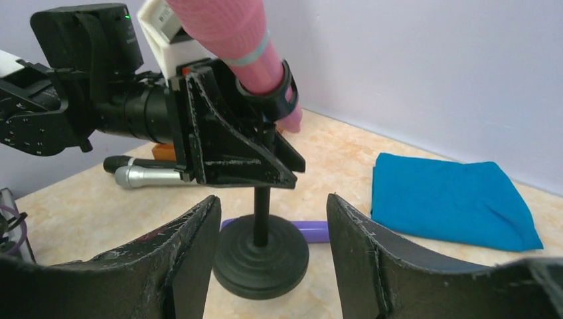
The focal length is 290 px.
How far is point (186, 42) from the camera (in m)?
0.222
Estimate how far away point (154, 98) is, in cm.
24.8
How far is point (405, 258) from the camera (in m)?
0.072
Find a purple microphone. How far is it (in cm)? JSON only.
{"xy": [313, 229], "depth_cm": 44.7}
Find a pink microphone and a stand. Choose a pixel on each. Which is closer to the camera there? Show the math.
Pink microphone: pixel (224, 23), depth: about 13.3 cm
Stand: pixel (261, 262), depth: about 30.4 cm
Compare the depths: 13.3 < 30.4
Closer: pink microphone
